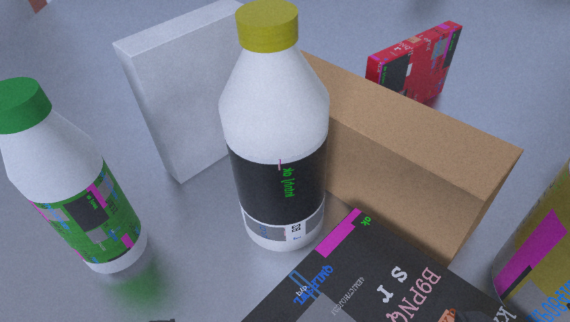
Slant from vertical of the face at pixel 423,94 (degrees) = 0 deg
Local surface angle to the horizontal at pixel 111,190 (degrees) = 90 deg
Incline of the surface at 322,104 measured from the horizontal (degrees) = 60 deg
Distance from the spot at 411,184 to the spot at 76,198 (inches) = 7.9 inches
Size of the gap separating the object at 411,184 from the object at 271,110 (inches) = 0.5 inches
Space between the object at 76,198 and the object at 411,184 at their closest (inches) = 5.0 inches
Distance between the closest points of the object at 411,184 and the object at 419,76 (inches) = 1.2 inches
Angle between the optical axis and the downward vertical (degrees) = 44 deg
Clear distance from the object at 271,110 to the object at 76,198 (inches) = 3.0 inches
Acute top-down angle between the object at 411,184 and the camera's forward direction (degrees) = 43 deg
